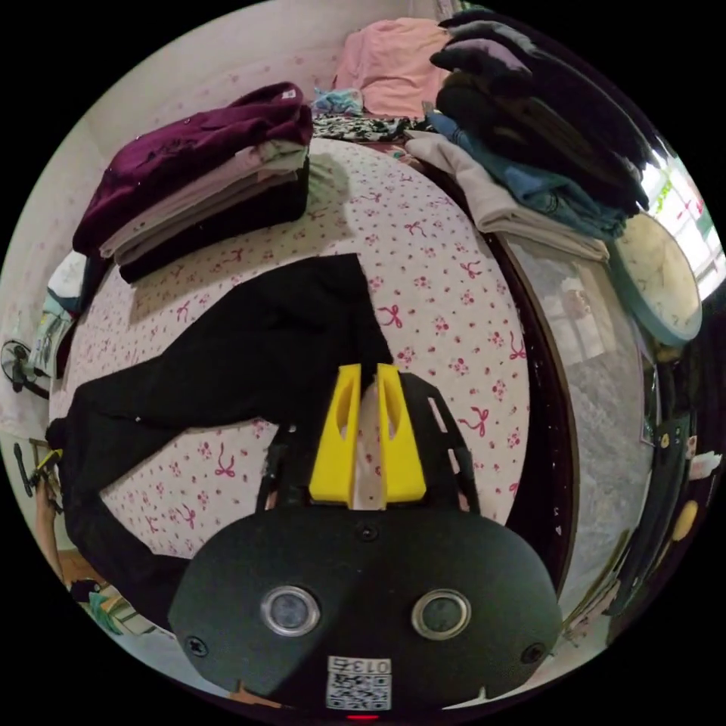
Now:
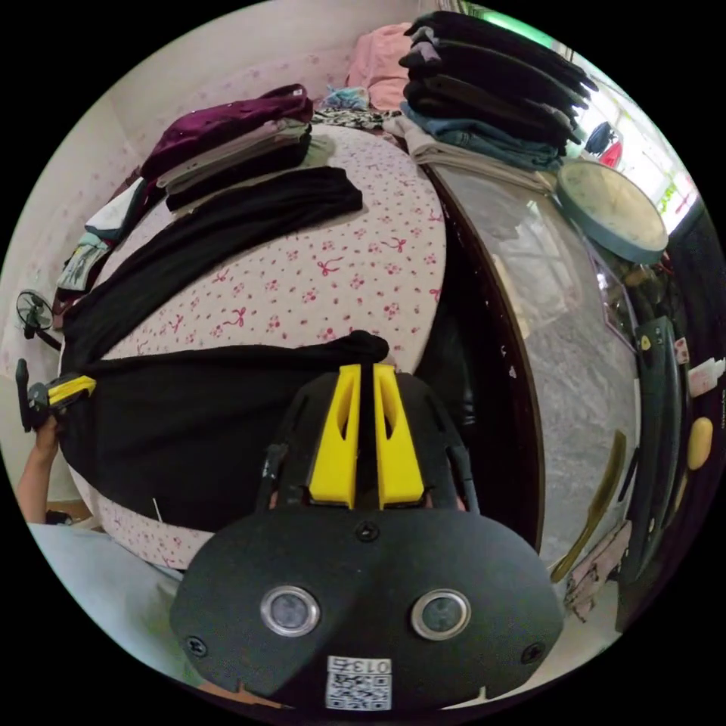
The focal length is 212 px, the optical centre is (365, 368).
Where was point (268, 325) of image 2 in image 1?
hidden
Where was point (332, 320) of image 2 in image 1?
hidden
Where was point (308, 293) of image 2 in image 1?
hidden
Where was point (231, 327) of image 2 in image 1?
hidden
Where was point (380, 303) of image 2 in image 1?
hidden
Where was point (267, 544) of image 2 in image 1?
on the gripper
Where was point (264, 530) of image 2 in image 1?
on the gripper
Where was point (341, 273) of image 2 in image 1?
hidden
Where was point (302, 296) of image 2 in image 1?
hidden
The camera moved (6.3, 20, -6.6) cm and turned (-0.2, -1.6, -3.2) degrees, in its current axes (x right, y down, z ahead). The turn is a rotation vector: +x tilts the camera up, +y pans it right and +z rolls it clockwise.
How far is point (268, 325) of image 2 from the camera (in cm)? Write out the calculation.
In image 1: hidden, so can't triangulate
Depth ≈ 20.6 cm
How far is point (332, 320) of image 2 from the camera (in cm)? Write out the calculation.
In image 1: hidden, so can't triangulate
Depth ≈ 20.6 cm
